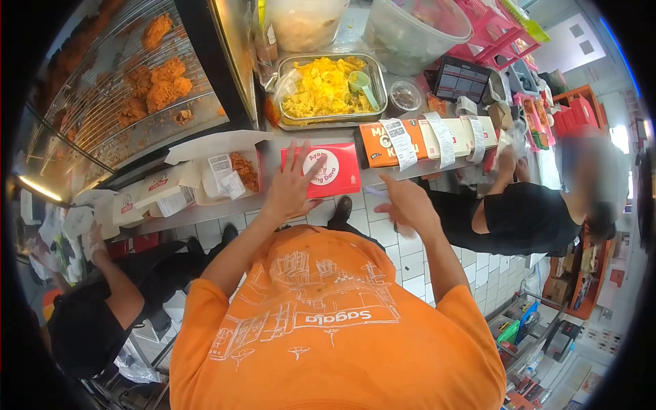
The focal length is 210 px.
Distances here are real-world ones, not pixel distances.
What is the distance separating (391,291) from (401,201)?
159 millimetres

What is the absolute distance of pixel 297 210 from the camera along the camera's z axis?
1.528ft

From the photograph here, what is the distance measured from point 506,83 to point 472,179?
23.02 inches

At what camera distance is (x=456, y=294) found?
30.2 centimetres

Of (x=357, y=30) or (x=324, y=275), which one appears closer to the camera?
(x=324, y=275)

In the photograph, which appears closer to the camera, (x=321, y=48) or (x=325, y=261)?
(x=325, y=261)

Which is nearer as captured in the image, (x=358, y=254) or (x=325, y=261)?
(x=325, y=261)

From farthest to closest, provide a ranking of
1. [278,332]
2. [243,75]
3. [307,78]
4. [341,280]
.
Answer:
1. [307,78]
2. [243,75]
3. [341,280]
4. [278,332]

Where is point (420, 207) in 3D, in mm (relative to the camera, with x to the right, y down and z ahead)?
(146, 12, 338)

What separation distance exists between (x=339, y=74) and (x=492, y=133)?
1.807 feet

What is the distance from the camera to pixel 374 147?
50.1 centimetres

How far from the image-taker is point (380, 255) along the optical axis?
47.2 cm

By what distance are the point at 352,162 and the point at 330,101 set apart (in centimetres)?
17.8

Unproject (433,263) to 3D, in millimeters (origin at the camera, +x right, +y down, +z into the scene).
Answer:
(180, 114, 342)

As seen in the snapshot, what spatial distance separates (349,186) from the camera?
1.576 feet

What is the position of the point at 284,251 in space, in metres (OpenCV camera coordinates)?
(-0.108, 0.109, 0.440)

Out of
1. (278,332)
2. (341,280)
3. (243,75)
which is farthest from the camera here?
(243,75)

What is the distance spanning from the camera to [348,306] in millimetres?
264

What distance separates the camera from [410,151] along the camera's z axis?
1.675 feet

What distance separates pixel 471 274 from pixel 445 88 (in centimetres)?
170.9

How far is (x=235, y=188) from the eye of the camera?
452mm

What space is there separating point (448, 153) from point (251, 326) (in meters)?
0.609

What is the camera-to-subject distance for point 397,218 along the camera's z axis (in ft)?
1.207
